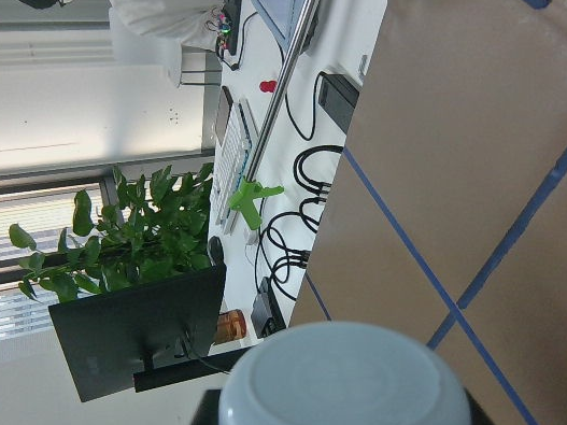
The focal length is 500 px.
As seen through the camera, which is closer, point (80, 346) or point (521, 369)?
point (521, 369)

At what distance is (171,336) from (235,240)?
0.379m

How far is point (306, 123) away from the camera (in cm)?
85.4

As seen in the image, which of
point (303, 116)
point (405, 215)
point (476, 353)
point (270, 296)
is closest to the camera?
point (476, 353)

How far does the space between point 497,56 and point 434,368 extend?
317 millimetres

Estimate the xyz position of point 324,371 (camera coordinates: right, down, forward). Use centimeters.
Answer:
(1.0, 3.8, 11.7)

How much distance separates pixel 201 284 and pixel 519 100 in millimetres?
731

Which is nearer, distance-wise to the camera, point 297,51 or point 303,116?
point 297,51

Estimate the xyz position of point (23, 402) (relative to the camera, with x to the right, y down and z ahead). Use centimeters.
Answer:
(-120.9, 88.5, 232.0)

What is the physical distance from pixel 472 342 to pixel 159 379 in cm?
80.3

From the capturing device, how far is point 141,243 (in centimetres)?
294.2

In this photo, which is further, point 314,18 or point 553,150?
point 314,18

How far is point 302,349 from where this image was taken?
0.126 m

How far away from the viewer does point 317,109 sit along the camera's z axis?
0.806 meters

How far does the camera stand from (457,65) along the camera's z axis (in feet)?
1.328

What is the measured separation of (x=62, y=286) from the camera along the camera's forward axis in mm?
2802

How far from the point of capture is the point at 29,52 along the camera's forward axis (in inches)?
125.01

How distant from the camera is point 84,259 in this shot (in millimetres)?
2854

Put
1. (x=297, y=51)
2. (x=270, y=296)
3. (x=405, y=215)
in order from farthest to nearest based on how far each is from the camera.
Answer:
(x=270, y=296) > (x=297, y=51) > (x=405, y=215)

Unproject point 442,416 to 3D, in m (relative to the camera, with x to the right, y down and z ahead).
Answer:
(0.034, 0.043, 0.103)

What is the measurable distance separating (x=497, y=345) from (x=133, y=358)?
86.4 centimetres

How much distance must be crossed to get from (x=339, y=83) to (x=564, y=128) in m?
0.408

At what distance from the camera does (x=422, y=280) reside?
0.493 m
